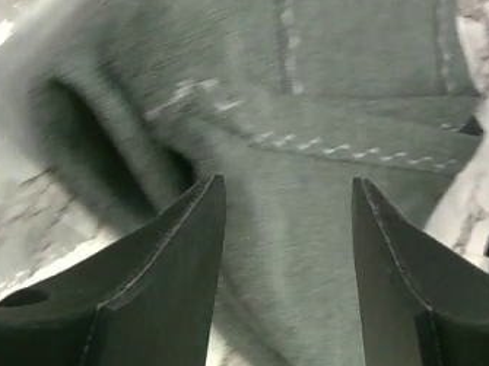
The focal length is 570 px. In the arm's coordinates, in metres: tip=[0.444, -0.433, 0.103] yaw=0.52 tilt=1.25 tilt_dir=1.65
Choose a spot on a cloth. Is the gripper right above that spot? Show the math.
Cloth: at (267, 45)
Going straight down, the gripper lands at: (120, 195)
Offset right in the picture ≈ 0.070 m
Offset up in the picture ≈ 0.068 m
Picture right, in the arm's axes = (cos(yaw), sin(yaw)) = (cos(0.52), sin(0.52)) = (0.868, 0.497)
Picture up, in the arm's axes = (-sin(yaw), cos(yaw)) = (-0.497, 0.868)
Move = offset right * picture right + offset up * picture up = 0.070 * (0.868, 0.497) + 0.068 * (-0.497, 0.868) = (0.027, 0.094) m
New position = tip + move = (0.444, -0.433) + (0.027, 0.094) = (0.471, -0.339) m
Length of the move = sqrt(0.027^2 + 0.094^2) = 0.098 m
Lined up (within 0.02 m)? 0.098 >= 0.02, so no
